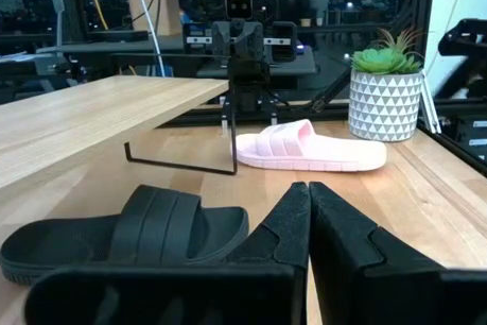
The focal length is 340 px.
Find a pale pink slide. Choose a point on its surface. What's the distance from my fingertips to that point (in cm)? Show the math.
Where the fingertips would meet: pixel (308, 198), depth ~ 11.0 cm
Pale pink slide: pixel (287, 148), depth ~ 53.8 cm
Forward = object depth - fingertip depth = 53.8 - 11.0 = 42.8 cm
Right of the fingertips ~ 0.6 cm
Down from the fingertips ~ -0.3 cm
Straight-line distance = sqrt(forward**2 + right**2 + down**2) = sqrt(42.8**2 + 0.6**2 + (-0.3)**2) = 42.8 cm
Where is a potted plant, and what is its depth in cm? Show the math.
Pixel: (385, 85)
Edge pixels: (351, 82), (421, 86)
Apparent span = sqrt((421 - 351)**2 + (86 - 82)**2) = 70 px
Real span ~ 12.7 cm
Depth = focal length * real span / apparent span = 340 * 12.7 / 70 = 61.7 cm
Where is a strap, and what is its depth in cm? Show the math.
Pixel: (152, 231)
Edge pixels: (119, 220), (190, 236)
Apparent span = sqrt((190 - 119)**2 + (236 - 220)**2) = 73 px
Real span ~ 7.0 cm
Depth = focal length * real span / apparent span = 340 * 7.0 / 73 = 32.6 cm
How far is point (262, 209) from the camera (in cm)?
44.5
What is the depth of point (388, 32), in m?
0.697
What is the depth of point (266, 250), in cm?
6.3
